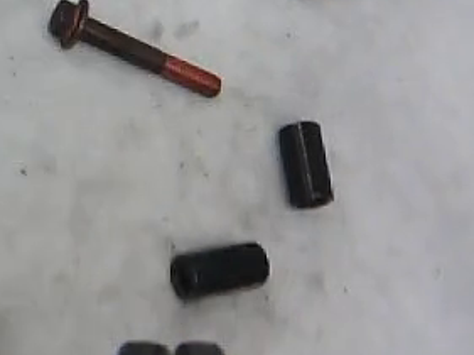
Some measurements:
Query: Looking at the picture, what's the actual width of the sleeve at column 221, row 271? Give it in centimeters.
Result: about 1.7 cm
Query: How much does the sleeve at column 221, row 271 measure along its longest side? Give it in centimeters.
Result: about 3.8 cm
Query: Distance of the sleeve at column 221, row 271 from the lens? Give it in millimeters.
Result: about 302 mm
